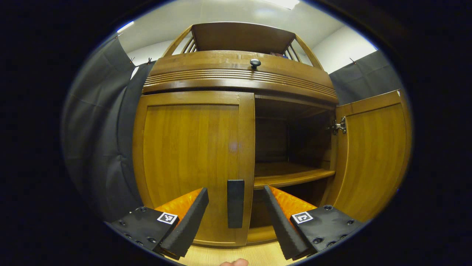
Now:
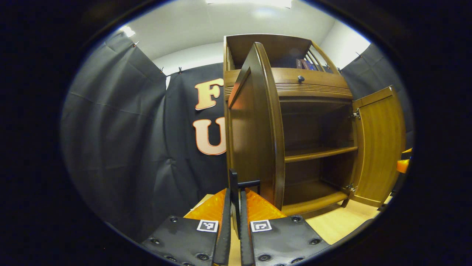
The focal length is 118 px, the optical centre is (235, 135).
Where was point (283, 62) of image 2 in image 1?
hidden
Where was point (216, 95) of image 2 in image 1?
hidden
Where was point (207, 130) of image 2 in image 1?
hidden
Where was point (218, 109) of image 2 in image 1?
hidden
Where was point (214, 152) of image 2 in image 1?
hidden
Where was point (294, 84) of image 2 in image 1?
[241, 70]
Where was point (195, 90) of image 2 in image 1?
hidden
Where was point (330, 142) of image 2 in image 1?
[297, 156]
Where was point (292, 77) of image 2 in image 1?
[243, 61]
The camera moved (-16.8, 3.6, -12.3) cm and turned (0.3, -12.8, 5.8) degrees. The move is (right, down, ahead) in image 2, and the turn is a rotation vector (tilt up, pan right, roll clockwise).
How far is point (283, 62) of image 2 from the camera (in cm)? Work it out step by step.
In image 1: hidden, so can't triangulate
Depth by eye ≈ 73.0 cm
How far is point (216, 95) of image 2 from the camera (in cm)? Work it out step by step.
In image 1: hidden, so can't triangulate
Depth by eye ≈ 92.9 cm
